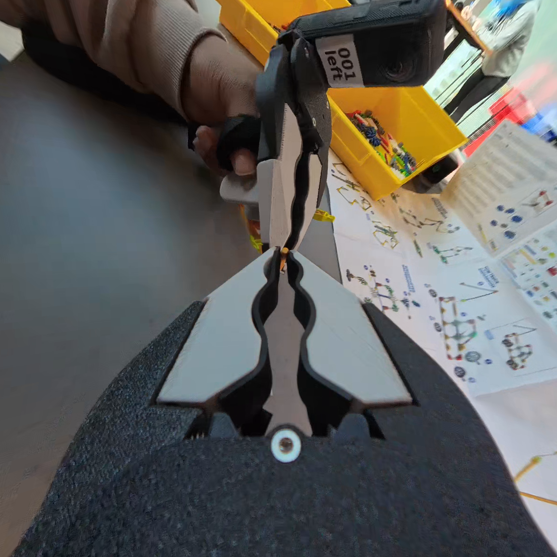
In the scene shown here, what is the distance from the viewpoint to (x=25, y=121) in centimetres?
20.0

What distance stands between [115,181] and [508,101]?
18.367 ft

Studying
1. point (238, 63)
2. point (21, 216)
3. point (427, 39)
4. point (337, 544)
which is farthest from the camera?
point (238, 63)

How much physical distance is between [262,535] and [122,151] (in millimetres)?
274

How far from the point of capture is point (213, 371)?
71mm

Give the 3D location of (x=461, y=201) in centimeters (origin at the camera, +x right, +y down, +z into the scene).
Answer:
(33.2, -13.9, 46.2)

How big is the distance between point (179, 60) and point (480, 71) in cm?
411.5

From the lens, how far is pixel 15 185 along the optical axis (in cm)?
17.6

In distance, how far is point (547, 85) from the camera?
11.003ft

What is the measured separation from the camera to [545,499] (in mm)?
237

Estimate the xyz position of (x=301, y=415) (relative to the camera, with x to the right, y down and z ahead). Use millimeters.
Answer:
(18, 105, 198)

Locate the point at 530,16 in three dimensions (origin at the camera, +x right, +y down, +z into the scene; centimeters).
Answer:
(244.6, -253.3, 245.5)

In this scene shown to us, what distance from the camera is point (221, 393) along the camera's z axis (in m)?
0.066

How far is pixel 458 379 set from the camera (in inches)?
12.39

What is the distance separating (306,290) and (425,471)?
2.55 inches

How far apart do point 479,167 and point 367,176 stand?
0.215 meters

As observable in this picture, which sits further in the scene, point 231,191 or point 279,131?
point 231,191

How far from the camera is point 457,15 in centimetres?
221.6

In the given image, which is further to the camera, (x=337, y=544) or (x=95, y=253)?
(x=95, y=253)

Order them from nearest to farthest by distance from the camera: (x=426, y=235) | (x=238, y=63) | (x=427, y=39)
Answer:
(x=427, y=39), (x=238, y=63), (x=426, y=235)

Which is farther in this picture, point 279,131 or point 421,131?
point 421,131

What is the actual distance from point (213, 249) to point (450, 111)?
4102 mm

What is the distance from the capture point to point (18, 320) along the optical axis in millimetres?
145
